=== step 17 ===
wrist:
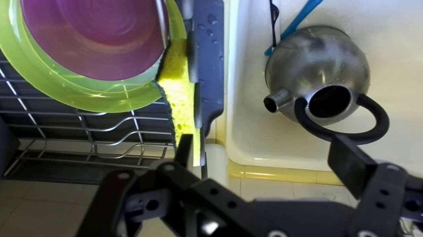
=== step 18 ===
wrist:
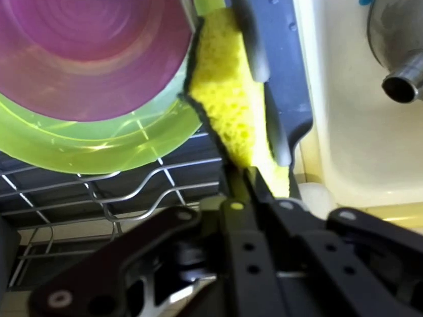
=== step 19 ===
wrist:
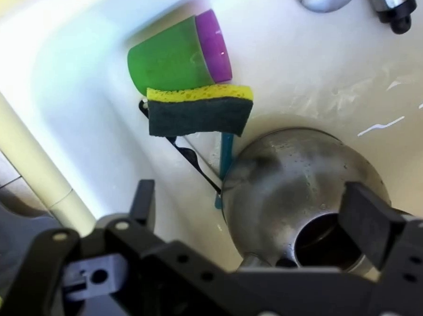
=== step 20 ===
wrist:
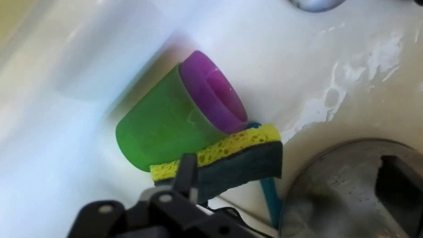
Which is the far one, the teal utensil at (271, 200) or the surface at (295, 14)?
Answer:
The teal utensil at (271, 200), I'd say.
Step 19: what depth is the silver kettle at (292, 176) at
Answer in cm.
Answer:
The camera is 39 centimetres from the silver kettle at (292, 176).
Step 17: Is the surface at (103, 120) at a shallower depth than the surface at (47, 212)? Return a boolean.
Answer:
True
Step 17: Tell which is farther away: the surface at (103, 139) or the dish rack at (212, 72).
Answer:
The surface at (103, 139) is further.
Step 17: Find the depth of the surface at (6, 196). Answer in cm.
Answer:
Estimated at 49 centimetres.
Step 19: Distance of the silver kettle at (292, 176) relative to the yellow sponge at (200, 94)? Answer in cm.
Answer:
My estimate is 13 centimetres.
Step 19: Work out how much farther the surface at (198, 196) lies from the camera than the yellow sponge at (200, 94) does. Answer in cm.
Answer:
Approximately 11 centimetres.
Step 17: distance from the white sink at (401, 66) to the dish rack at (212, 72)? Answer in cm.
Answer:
roughly 43 centimetres
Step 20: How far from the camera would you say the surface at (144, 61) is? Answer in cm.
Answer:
That's 31 centimetres.
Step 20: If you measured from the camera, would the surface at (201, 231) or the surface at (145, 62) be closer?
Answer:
The surface at (201, 231).
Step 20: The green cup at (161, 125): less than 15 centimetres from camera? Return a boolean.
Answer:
False
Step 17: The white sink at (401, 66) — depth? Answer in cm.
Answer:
That's 53 centimetres.
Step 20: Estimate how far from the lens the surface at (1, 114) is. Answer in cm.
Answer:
About 19 centimetres.
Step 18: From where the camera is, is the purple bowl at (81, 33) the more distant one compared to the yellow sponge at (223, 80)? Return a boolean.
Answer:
True
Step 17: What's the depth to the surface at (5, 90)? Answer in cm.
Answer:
Roughly 39 centimetres from the viewpoint.
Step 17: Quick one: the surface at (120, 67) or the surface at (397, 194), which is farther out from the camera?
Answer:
The surface at (120, 67) is further away.
